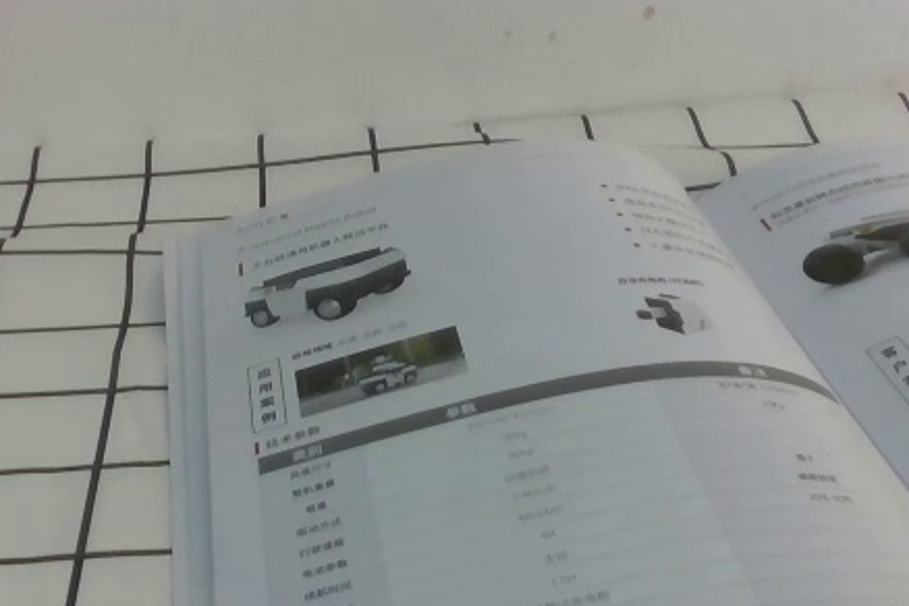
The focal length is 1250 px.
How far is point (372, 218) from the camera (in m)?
0.452
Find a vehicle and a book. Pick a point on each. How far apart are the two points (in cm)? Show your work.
Vehicle: pixel (331, 287), depth ~ 42.5 cm
Book: pixel (580, 465), depth ~ 33.5 cm
Difference across the image ~ 9.4 cm
Depth difference = 42.5 - 33.5 = 9.0 cm
Total distance = sqrt(difference across the image**2 + depth difference**2) = sqrt(9.4**2 + 9.0**2) = 13.0 cm
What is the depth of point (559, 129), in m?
0.542
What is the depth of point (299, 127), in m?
0.543
